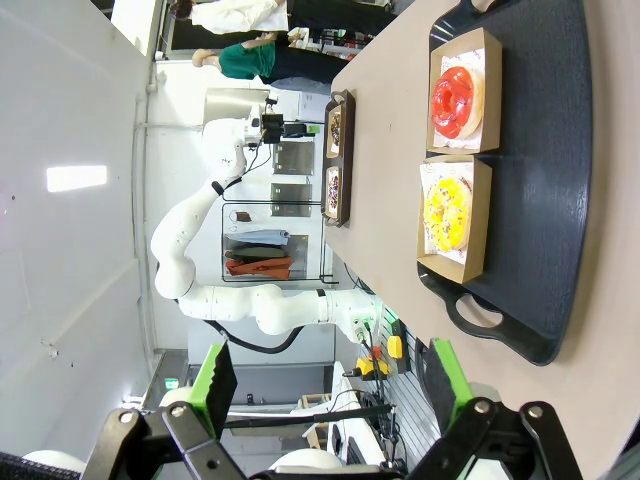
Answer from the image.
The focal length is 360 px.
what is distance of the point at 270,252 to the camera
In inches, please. 173.7 in, roughly.
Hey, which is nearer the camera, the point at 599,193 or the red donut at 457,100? Should be the point at 599,193.
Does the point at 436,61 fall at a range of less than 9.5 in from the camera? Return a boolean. False
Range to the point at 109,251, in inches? 120.3 in from the camera.
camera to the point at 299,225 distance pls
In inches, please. Close to 177.3 in.
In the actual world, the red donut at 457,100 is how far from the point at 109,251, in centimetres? I'd say 345.0 cm.
